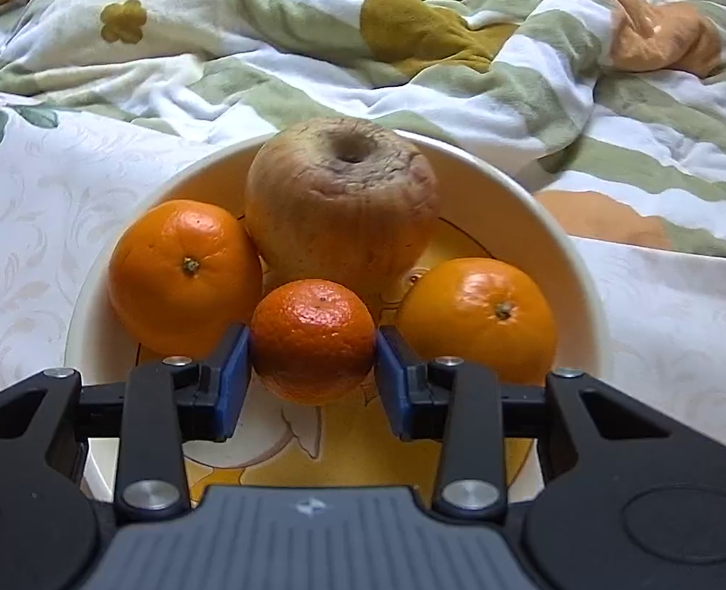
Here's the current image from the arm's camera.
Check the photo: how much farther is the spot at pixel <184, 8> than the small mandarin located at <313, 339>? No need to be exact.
420 mm behind.
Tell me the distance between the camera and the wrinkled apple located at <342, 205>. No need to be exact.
About 171 mm from the camera.
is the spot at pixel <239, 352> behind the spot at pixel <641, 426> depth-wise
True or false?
true
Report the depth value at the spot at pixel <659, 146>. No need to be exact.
Somewhere near 540 mm.
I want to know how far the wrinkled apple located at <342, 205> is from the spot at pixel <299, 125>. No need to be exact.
About 42 mm.
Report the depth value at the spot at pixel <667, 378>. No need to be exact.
It's about 214 mm away.
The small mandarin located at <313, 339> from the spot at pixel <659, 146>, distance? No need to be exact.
That's roughly 567 mm.
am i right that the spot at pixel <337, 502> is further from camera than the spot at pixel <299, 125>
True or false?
false
